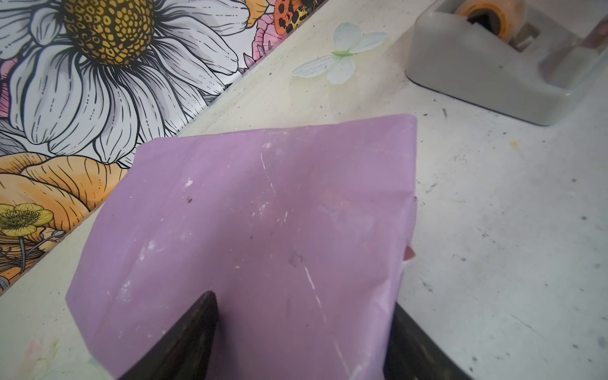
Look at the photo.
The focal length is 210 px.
1. Which is further off, the table seen at (510, 230) or the tape dispenser seen at (477, 75)? Answer in a sentence.
When the table seen at (510, 230) and the tape dispenser seen at (477, 75) are compared by camera distance, the farther is the tape dispenser.
2. The spot at pixel (369, 188) and the spot at pixel (454, 137): which is further from the camera? Answer in a sentence.
In terms of distance to the camera, between the spot at pixel (369, 188) and the spot at pixel (454, 137) the larger belongs to the spot at pixel (454, 137).
3. How far is the spot at pixel (397, 360) from where the picture was taken? (Unit: inches) Answer in a sentence.
The spot at pixel (397, 360) is at a depth of 2.9 inches.
4. Depth to the spot at pixel (345, 361), please. (Unit: inches) Answer in a sentence.
Looking through the camera, the spot at pixel (345, 361) is about 2.5 inches away.
